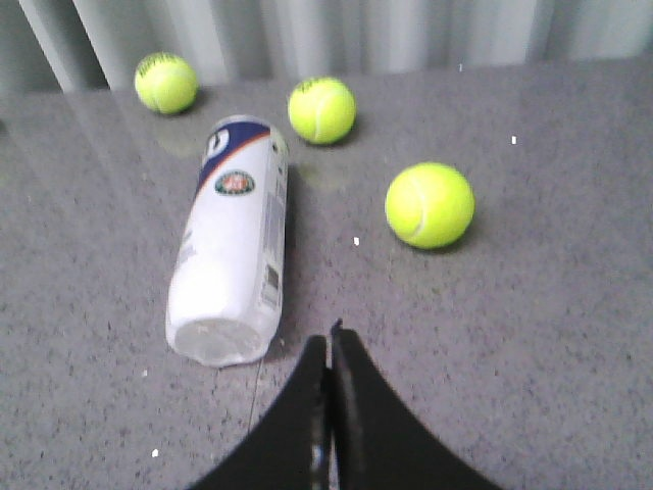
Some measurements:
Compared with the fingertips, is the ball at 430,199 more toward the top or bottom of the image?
top

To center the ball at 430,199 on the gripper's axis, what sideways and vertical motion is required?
right: 72 mm / down: 34 mm

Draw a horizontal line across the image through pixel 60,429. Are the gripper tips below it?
no

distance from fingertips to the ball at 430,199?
263 mm

